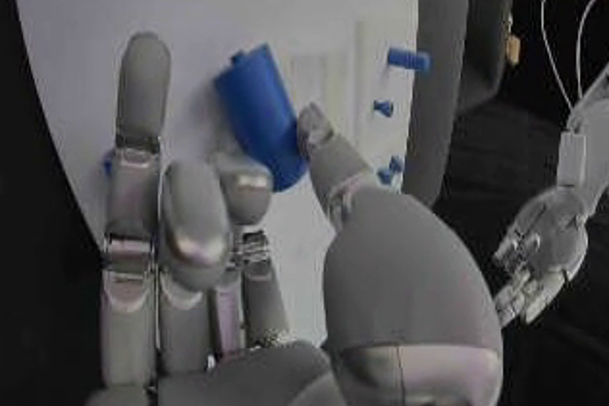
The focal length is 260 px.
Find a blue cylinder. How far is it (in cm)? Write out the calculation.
Position in the image: (261, 118)
Edges: (231, 132), (293, 110)
Size in the image = √((293 - 231)² + (132 - 110)²) = 66 px
True size ≈ 3.3 cm
Distance from the camera = focal length × true size / size in the image = 260 × 3.3 / 66 = 13.0 cm
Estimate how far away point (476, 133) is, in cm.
182.7
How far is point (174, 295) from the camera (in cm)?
7.9
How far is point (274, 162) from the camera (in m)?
0.132
